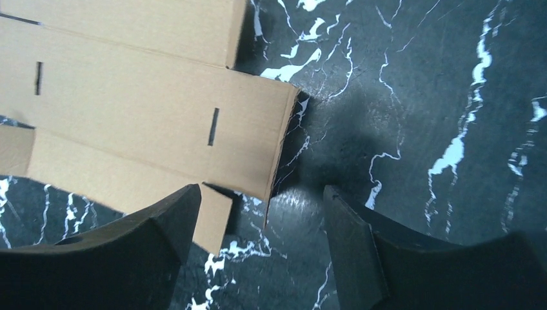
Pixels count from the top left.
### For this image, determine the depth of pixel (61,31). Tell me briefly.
That's 238 mm.

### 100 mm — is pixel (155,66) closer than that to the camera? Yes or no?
no

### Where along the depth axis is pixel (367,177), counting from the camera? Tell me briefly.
That's 196 mm.

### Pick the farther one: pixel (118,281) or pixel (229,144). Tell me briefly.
Pixel (229,144) is further.

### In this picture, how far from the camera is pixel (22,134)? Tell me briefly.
I'd say 255 mm.

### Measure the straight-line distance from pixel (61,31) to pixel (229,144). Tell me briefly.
180 mm or so.

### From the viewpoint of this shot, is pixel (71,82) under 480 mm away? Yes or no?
yes

